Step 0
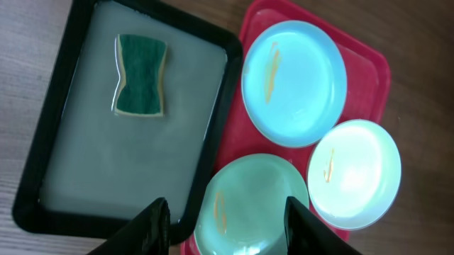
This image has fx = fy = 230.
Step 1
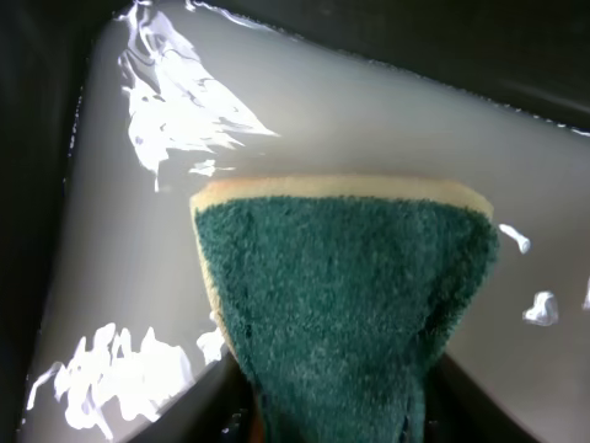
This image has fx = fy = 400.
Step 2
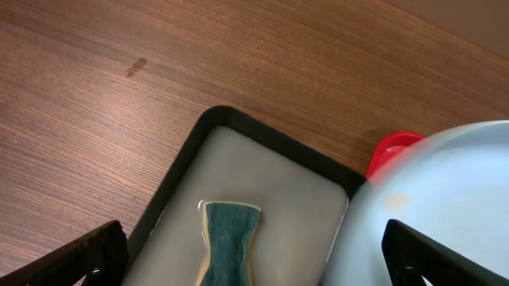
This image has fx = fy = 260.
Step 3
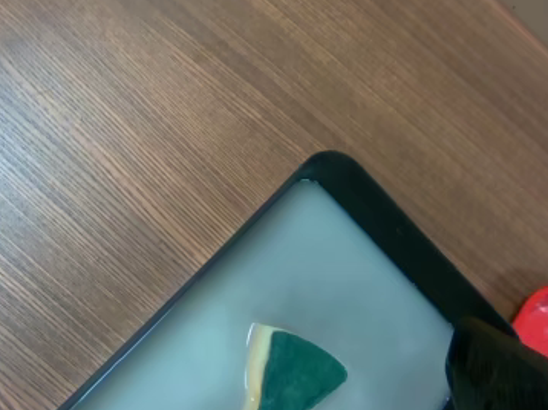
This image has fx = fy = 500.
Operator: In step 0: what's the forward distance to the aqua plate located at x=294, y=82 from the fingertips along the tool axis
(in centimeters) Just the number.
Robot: 28.6
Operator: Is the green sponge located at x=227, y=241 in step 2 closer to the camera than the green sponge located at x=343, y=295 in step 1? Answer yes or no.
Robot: no
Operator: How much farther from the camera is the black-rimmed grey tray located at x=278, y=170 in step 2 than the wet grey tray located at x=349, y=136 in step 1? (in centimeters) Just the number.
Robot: 19.1
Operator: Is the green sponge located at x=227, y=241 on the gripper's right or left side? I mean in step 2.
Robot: left
